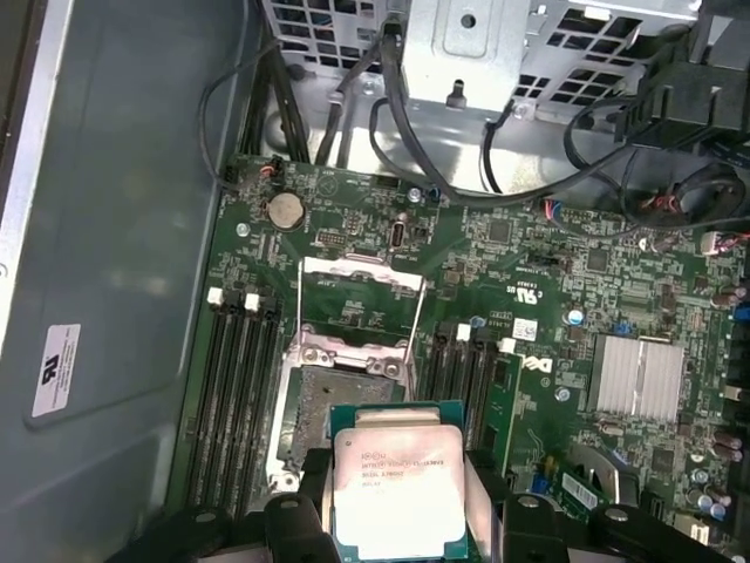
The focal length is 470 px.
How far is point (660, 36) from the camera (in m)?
0.205
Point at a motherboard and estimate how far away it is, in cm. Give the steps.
Location: (355, 287)
Endpoints: (196, 330), (720, 411)
Apparent size = sqrt((720 - 196)^2 + (411 - 330)^2) = 530 px
Real size: about 30.0 cm
Depth = focal length * real size / apparent size = 470 * 30.0 / 530 = 26.6 cm
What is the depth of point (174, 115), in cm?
20.5
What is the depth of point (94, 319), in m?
0.172
